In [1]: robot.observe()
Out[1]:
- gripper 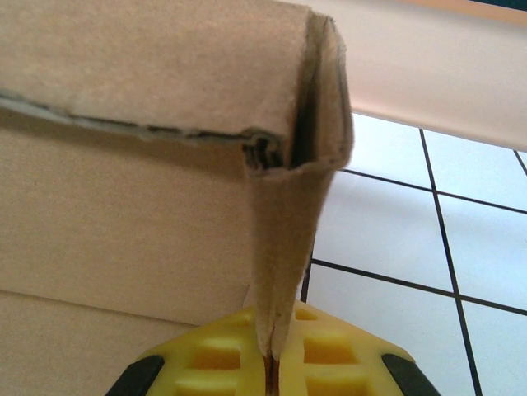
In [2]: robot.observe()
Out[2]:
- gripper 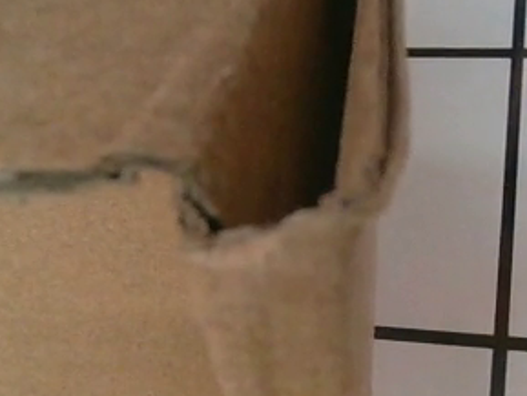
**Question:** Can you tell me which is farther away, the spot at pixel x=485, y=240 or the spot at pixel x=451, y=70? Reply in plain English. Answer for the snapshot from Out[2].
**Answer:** Between the spot at pixel x=485, y=240 and the spot at pixel x=451, y=70, the more distant from the lens is the spot at pixel x=451, y=70.

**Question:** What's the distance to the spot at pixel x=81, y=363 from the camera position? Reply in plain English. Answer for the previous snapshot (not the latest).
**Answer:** Relative to the camera, the spot at pixel x=81, y=363 sits at a depth of 6.5 inches.

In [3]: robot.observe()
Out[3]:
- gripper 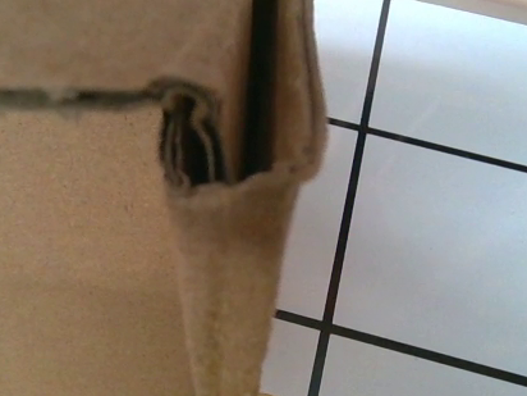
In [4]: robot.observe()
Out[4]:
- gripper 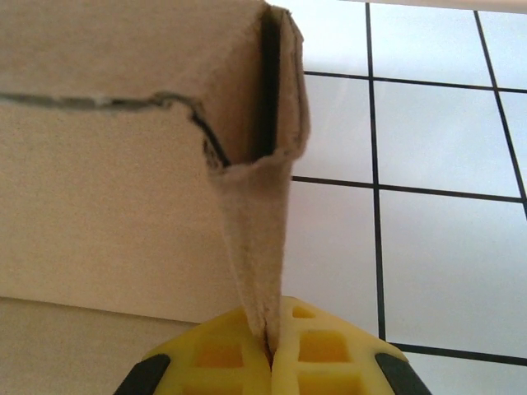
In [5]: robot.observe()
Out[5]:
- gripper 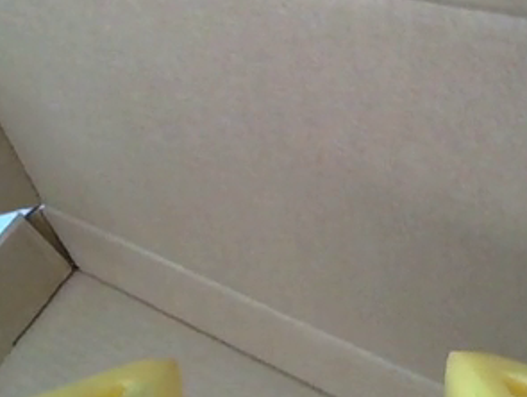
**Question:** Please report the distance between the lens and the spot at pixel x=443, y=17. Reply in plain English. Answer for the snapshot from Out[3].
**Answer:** Measured from the camera, the spot at pixel x=443, y=17 is 11.5 inches away.

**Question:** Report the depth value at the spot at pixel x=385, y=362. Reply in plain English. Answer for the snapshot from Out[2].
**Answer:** The spot at pixel x=385, y=362 appears at a camera distance of 7.6 inches.

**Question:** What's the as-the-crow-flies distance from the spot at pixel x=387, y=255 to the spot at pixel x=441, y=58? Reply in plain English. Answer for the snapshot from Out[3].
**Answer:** The 3D distance between the spot at pixel x=387, y=255 and the spot at pixel x=441, y=58 comes to 4.8 inches.

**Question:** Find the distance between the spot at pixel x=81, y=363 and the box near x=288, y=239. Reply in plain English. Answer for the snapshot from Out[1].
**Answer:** From the spot at pixel x=81, y=363 to the box near x=288, y=239 it is 6.6 inches.

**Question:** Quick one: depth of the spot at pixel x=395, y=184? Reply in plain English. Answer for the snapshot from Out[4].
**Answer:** Measured from the camera, the spot at pixel x=395, y=184 is 8.7 inches away.

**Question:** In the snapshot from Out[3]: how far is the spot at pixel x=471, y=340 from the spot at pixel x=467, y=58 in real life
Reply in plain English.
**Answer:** In the real scene, the spot at pixel x=467, y=58 and the spot at pixel x=471, y=340 are separated by 6.0 inches, point to point.

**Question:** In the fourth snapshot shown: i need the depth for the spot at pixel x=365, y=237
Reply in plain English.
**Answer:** The spot at pixel x=365, y=237 appears at a camera distance of 8.1 inches.

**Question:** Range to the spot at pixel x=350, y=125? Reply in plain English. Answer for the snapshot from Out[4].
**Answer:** The depth at the spot at pixel x=350, y=125 is 9.6 inches.

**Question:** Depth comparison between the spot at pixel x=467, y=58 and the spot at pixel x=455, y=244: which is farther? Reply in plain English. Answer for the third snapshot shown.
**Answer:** When the spot at pixel x=467, y=58 and the spot at pixel x=455, y=244 are compared by camera distance, the farther is the spot at pixel x=467, y=58.

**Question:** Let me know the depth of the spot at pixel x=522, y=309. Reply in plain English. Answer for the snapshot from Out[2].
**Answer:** The spot at pixel x=522, y=309 appears at a camera distance of 7.5 inches.

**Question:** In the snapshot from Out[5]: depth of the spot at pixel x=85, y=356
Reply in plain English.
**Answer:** Measured from the camera, the spot at pixel x=85, y=356 is 14.4 inches away.

